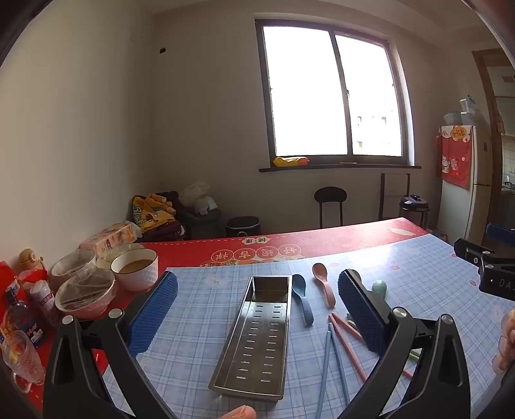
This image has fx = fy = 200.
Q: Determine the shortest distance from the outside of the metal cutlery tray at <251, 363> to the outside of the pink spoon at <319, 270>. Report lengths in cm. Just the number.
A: 6.9
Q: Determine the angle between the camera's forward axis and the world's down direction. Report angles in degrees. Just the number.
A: 75
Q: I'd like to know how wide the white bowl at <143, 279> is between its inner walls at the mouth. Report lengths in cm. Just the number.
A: 14.1
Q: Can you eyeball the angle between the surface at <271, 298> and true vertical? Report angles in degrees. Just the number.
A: 89
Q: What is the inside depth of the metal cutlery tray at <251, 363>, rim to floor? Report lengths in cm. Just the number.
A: 4.0
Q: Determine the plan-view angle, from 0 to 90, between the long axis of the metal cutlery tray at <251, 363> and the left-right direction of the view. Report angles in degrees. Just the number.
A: 81
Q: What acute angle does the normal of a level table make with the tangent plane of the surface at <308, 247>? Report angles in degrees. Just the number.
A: 90
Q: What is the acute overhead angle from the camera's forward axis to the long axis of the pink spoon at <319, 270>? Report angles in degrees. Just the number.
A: 7
